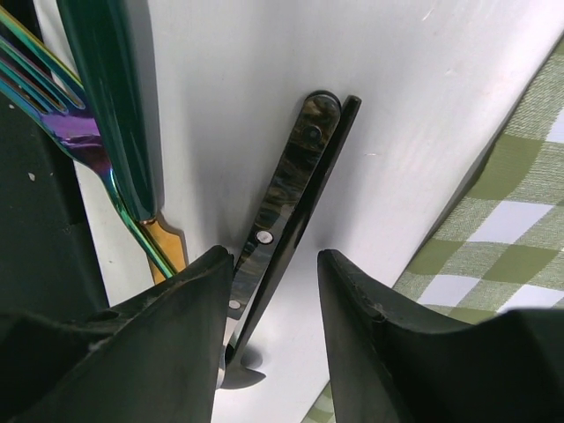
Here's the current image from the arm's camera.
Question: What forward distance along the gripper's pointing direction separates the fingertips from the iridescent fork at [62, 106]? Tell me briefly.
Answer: About 0.9 cm along the axis.

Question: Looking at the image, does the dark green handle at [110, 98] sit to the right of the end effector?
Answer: No.

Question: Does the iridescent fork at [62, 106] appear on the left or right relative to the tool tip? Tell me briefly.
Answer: Left, no doubt.

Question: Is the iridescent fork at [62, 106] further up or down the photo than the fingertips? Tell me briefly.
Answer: The iridescent fork at [62, 106] is further up in the photo.

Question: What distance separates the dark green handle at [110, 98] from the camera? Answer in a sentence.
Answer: I'd estimate 9.5 cm.

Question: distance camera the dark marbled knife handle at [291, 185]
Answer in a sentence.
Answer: The depth is 12.4 cm.

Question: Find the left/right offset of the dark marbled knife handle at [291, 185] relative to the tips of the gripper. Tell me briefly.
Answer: Estimate: 0.7 cm right.

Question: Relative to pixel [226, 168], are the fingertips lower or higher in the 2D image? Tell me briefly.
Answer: The fingertips are lower in the 2D image.

